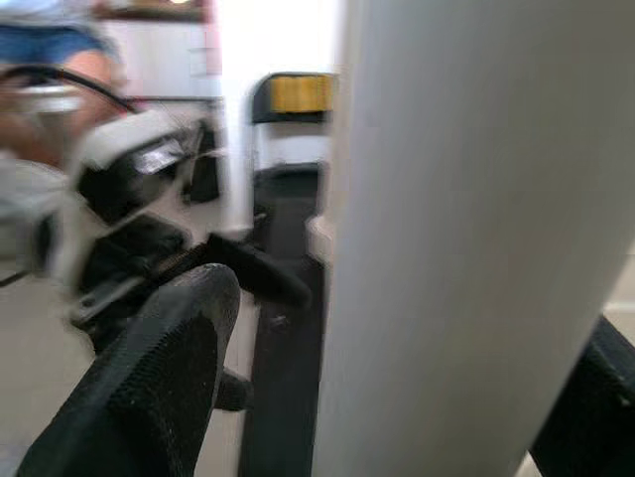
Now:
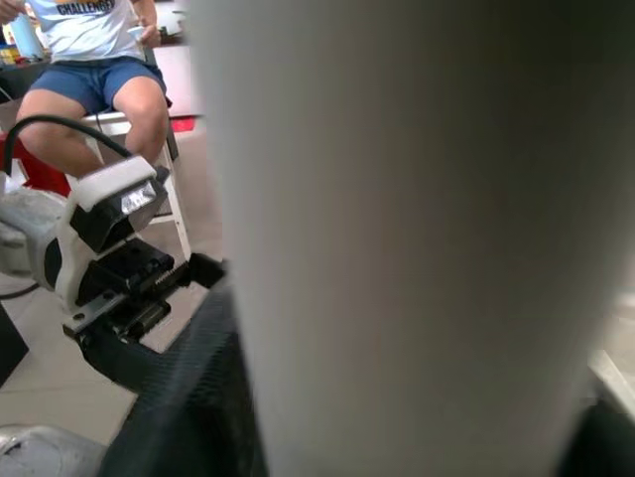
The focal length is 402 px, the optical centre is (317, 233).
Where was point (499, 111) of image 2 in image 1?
out of view
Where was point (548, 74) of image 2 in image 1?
out of view
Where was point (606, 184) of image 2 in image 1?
out of view
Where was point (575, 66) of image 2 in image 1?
out of view
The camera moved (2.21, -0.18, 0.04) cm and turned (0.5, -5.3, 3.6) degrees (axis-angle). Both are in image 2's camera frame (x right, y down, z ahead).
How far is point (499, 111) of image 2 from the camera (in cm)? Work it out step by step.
Same point in image 1: out of view, so can't triangulate
Depth by eye ≈ 4.3 cm
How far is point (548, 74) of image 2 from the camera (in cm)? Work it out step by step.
Same point in image 1: out of view, so can't triangulate
Depth by eye ≈ 4.2 cm
